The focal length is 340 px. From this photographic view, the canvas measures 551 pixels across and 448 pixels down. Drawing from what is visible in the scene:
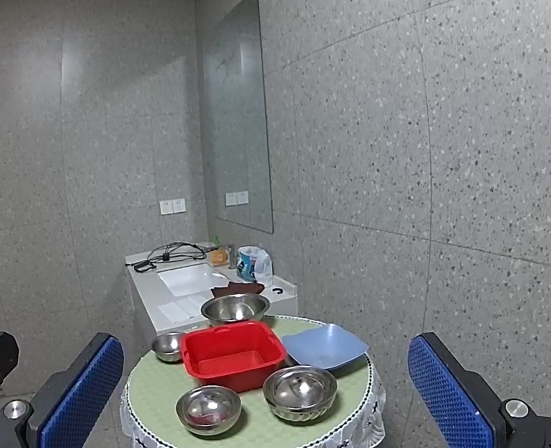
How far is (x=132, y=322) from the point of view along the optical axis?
6.748ft

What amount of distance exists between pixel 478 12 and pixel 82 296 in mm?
2326

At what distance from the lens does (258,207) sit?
157.3 cm

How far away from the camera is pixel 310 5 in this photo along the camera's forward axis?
104.7 centimetres

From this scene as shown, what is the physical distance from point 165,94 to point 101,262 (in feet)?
3.750

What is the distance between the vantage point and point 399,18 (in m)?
0.751

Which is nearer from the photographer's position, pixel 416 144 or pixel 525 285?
pixel 525 285

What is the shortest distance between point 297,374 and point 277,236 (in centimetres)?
85.4

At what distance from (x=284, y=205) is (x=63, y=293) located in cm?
152.3

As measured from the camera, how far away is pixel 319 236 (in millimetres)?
1204

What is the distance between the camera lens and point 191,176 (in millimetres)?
2166

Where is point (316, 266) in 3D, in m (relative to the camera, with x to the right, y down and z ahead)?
(0.148, 0.152, 1.240)

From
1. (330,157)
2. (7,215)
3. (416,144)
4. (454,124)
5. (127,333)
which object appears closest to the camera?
(454,124)

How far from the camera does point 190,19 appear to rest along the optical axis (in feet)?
6.733

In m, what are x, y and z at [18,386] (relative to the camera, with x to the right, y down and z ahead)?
(-1.779, 1.087, 1.692)

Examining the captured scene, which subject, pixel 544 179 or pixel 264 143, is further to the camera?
pixel 264 143

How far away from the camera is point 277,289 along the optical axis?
1.434m

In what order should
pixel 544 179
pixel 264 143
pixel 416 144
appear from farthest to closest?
pixel 264 143, pixel 416 144, pixel 544 179

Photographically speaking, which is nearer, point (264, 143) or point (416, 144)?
point (416, 144)

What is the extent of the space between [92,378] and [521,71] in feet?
2.575

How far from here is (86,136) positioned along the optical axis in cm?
184.2

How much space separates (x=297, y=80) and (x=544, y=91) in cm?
86.8

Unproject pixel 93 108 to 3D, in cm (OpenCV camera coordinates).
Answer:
(-111.5, -73.5, 184.2)
